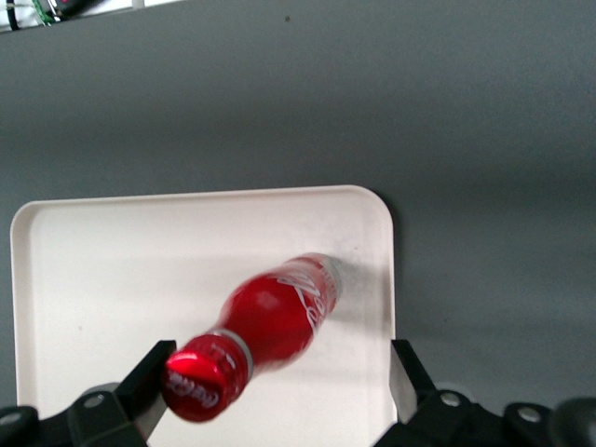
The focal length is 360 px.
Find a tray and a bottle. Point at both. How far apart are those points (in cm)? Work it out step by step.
Tray: pixel (111, 271), depth ≈ 34.9 cm
Bottle: pixel (270, 325), depth ≈ 15.4 cm
Difference in the image plane ≈ 17.3 cm
Depth difference = 34.9 − 15.4 = 19.5 cm
Straight-line distance = √(difference in the image plane² + depth difference²) = √(17.3² + 19.5²) = 26.1 cm
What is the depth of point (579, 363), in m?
0.268
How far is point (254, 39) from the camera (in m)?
0.312
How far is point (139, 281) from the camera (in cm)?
34.3
